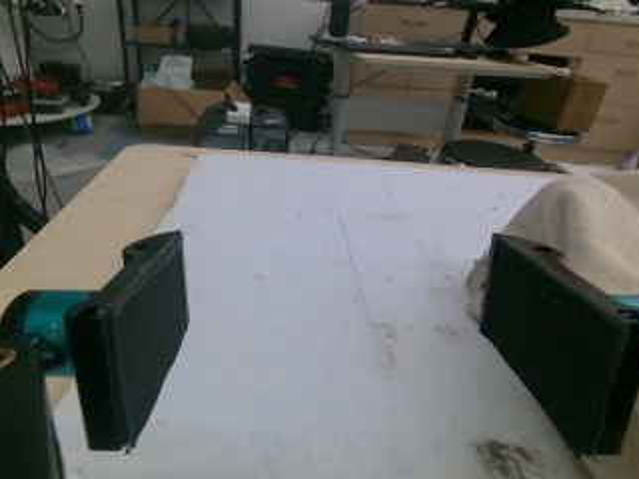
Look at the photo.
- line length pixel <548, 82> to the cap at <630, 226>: 171.8 centimeters
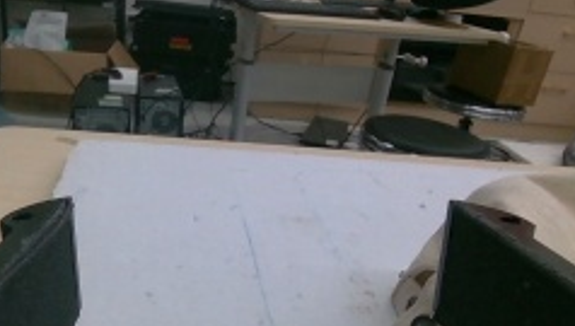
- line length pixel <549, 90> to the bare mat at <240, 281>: 309.0 centimeters
